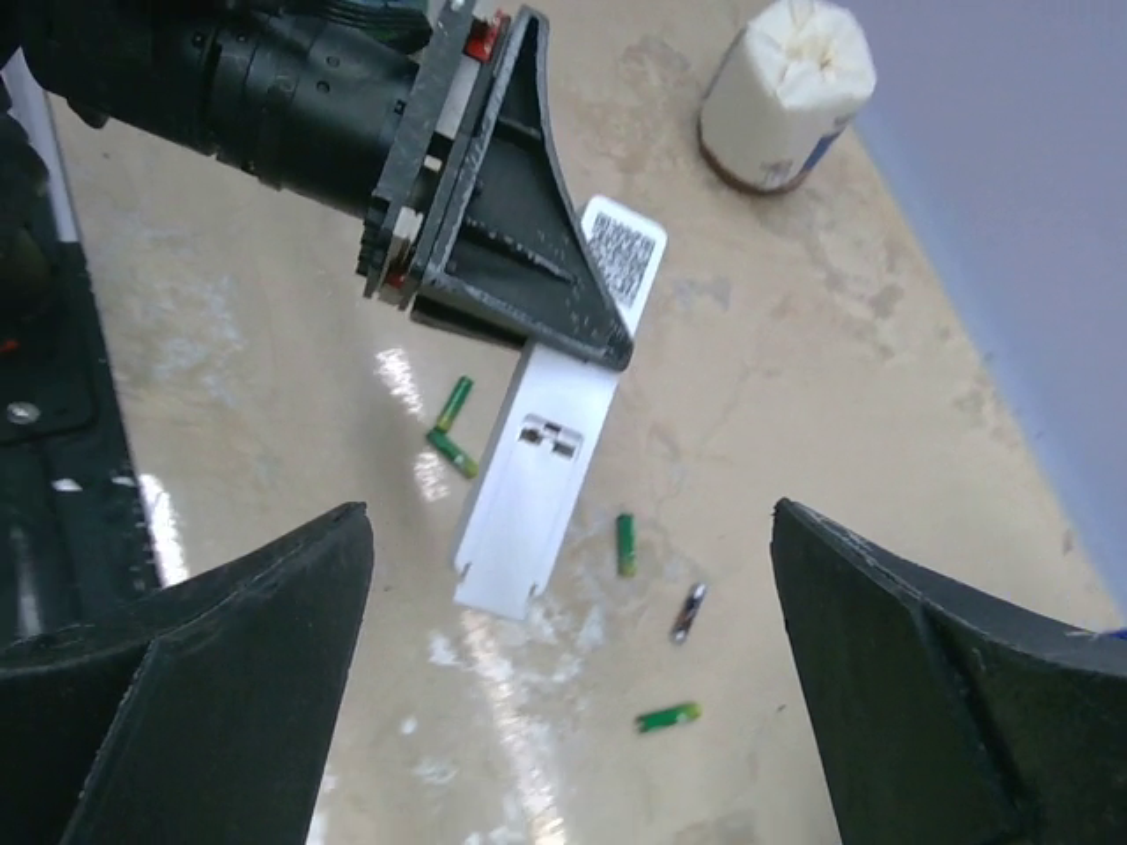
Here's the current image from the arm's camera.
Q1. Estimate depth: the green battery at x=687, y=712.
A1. 45.9cm

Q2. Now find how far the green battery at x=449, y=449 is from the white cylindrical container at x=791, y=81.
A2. 38.7cm

